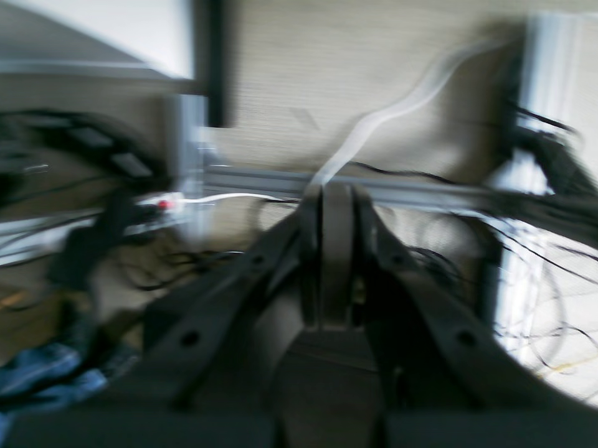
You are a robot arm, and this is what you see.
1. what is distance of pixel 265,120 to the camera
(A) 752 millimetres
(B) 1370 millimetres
(A)
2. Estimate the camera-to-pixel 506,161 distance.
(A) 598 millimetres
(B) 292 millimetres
(A)
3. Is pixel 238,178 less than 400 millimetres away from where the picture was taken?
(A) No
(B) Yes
(A)
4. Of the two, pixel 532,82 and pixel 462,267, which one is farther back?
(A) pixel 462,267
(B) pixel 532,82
(A)
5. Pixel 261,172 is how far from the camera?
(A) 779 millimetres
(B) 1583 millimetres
(A)
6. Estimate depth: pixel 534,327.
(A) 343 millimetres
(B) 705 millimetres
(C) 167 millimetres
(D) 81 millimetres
(B)
